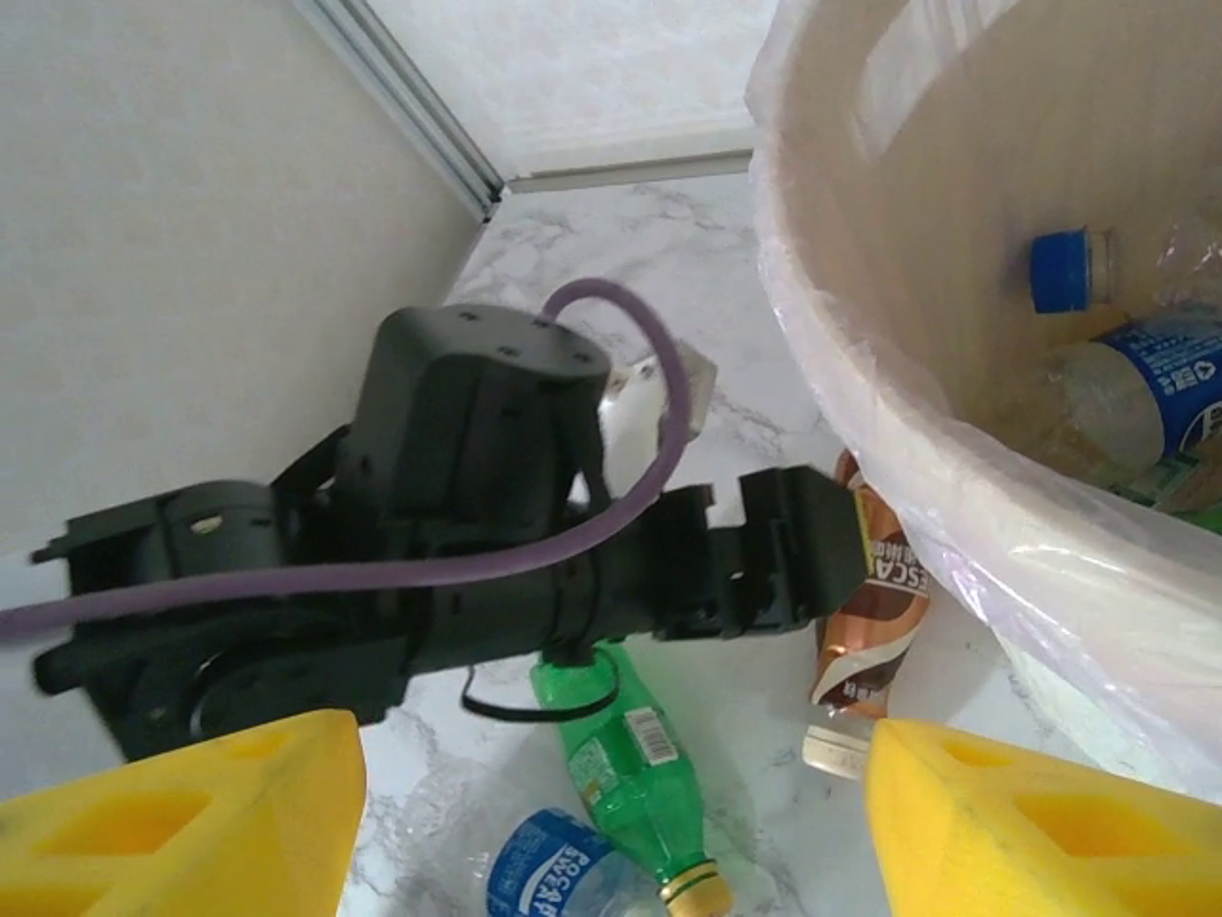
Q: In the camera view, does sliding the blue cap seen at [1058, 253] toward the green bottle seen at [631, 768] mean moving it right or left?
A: left
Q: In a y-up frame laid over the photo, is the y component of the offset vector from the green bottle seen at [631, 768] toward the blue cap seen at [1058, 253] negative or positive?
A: positive
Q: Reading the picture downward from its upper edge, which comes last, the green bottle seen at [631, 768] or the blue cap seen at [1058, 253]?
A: the green bottle
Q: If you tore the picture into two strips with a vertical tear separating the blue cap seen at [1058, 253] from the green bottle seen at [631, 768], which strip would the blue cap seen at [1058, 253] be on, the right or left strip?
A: right
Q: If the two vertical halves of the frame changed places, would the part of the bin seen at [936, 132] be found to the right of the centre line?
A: no
